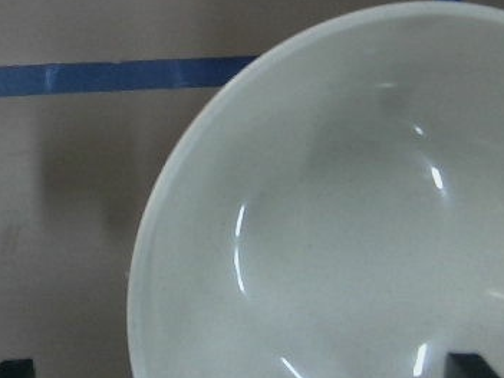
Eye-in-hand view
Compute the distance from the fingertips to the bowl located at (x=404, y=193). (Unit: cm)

10.3

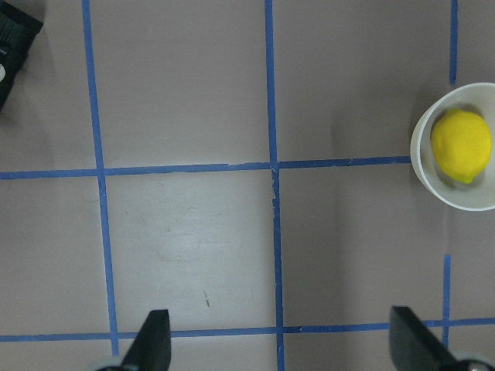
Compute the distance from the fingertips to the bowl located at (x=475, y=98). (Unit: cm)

42.9

